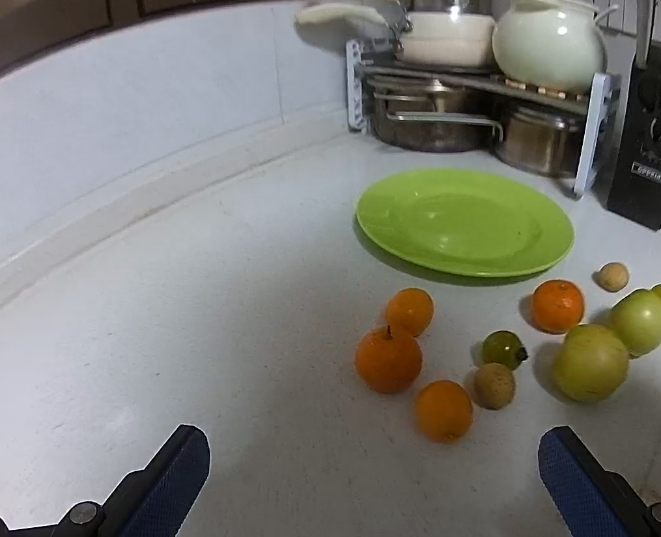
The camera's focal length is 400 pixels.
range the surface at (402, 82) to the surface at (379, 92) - 5.2 centimetres
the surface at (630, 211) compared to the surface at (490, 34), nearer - The surface at (630, 211)
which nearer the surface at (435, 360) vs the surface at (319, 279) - The surface at (435, 360)
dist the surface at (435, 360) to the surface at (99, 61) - 48.4 centimetres
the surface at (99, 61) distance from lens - 37.4 centimetres
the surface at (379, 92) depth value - 56.8 centimetres
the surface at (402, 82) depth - 52.4 centimetres
